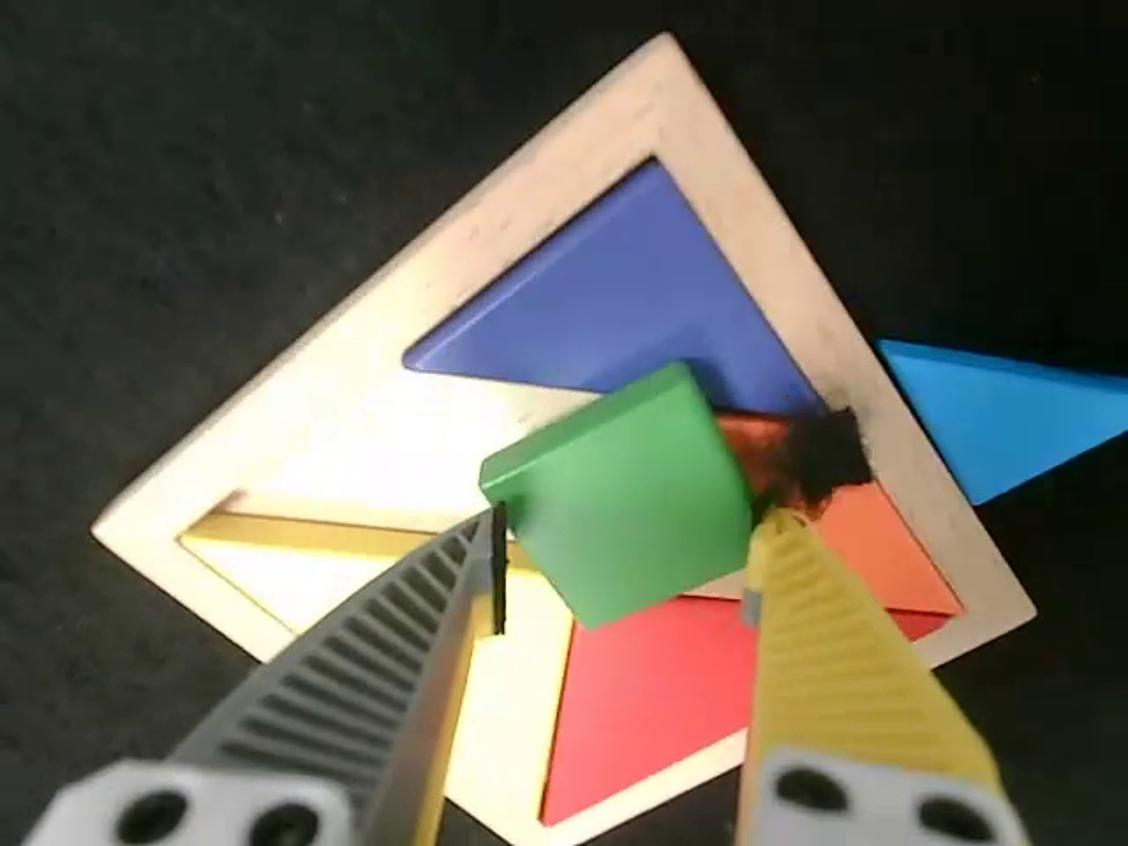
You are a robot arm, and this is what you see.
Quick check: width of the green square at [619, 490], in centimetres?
3 cm
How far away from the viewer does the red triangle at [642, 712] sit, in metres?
0.15 m
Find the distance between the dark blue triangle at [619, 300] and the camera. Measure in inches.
4 in
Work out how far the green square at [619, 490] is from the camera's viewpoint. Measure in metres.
0.12 m
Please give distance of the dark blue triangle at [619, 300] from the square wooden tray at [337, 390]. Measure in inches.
2 in
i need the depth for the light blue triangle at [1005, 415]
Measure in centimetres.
12 cm
